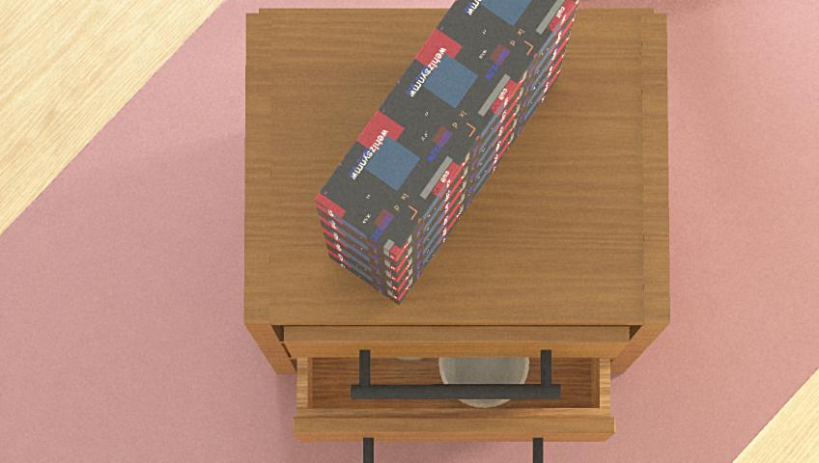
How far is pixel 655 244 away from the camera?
2.047 m

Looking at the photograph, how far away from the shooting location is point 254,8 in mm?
2550

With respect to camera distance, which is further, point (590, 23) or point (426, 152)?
point (590, 23)

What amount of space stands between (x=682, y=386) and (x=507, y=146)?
546mm

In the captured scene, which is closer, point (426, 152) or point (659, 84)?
point (426, 152)

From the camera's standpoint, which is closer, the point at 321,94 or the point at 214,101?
the point at 321,94

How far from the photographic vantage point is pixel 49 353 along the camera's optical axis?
2.514 meters

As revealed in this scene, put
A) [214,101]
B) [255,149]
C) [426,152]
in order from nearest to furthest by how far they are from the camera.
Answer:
[426,152] < [255,149] < [214,101]

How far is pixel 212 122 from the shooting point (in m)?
2.538

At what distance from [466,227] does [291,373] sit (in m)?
0.495

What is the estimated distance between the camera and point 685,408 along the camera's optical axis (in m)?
2.507

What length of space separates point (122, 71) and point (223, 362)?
878mm

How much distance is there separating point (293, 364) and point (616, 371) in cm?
27.7

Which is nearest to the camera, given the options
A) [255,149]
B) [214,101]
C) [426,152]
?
[426,152]

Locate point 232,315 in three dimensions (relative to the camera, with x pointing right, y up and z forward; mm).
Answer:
(-151, -72, 2517)

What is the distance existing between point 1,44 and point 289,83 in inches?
52.18

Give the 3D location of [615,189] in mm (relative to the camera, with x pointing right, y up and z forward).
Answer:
(143, 29, 2052)

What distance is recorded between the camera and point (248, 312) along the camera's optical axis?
6.700 feet

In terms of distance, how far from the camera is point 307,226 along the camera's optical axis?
2.050 metres

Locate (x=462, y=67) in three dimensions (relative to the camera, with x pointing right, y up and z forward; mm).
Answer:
(31, 98, 1754)

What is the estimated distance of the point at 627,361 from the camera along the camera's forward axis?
7.788 feet

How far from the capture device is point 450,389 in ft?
6.940

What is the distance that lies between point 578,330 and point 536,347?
0.054 metres
